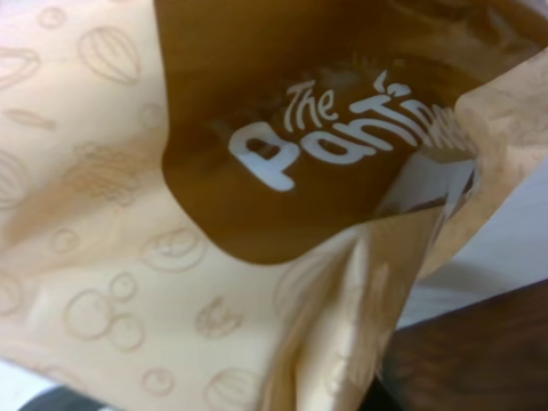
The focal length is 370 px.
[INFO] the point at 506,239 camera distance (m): 0.434
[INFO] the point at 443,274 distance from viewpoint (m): 0.471
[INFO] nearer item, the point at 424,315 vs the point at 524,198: point at 524,198
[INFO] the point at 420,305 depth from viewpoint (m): 0.506
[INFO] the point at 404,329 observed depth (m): 0.527
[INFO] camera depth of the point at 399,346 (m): 0.513
